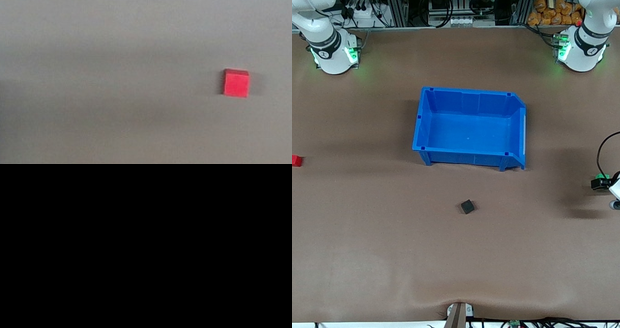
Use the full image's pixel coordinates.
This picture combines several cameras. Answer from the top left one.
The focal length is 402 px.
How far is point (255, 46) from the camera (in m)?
0.625
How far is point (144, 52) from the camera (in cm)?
62.8
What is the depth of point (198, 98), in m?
0.641
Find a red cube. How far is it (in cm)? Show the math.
Pixel: (235, 83)
Endpoints: (220, 81), (249, 85)
Apparent size = √((249 - 220)² + (85 - 81)²) = 29 px
Physical size ≈ 4.3 cm
Distance from the camera = focal length × physical size / apparent size = 402 × 4.3 / 29 = 59.6 cm
